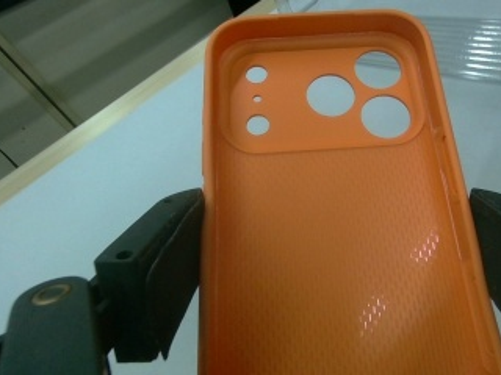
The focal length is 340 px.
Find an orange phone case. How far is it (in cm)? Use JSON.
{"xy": [345, 286], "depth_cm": 8.4}
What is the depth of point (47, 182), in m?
0.31
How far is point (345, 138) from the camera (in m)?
0.10
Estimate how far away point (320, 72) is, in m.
0.10
